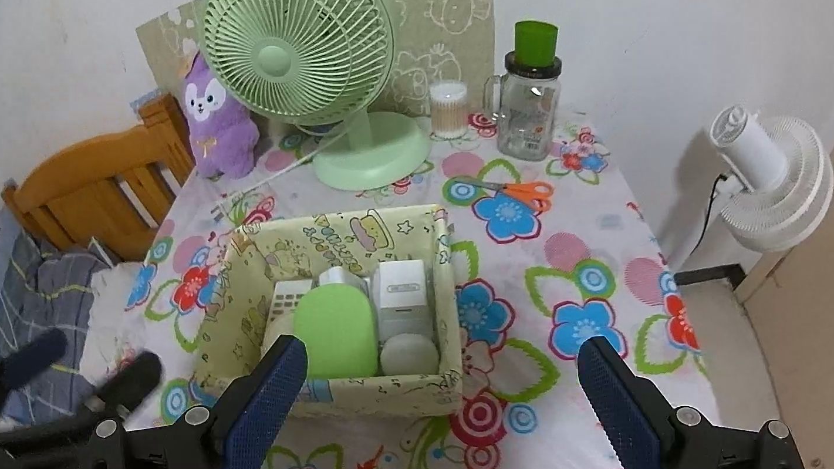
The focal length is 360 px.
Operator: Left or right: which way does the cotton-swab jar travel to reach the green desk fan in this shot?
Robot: left
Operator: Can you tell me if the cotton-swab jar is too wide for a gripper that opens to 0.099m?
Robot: no
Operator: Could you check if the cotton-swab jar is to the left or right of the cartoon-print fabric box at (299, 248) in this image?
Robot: right
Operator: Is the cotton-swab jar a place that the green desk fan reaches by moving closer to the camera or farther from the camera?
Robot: farther
